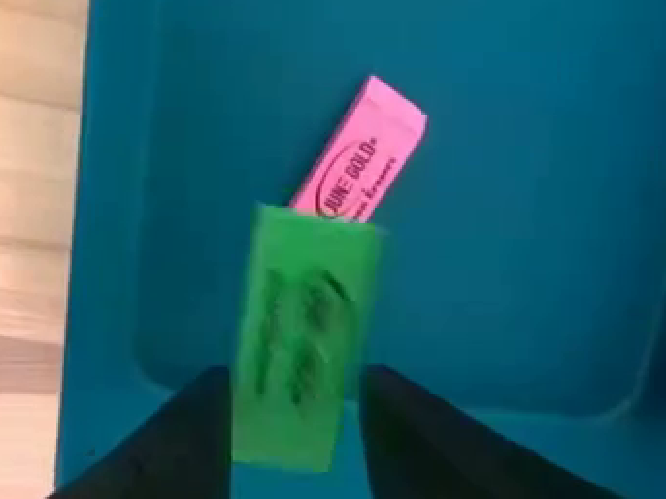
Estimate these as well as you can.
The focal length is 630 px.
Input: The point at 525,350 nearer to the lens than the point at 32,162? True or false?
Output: False
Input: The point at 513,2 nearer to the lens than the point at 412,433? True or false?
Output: False
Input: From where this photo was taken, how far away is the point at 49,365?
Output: About 17.2 cm
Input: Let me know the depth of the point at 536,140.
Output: About 19.6 cm
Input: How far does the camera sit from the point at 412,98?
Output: About 18.4 cm
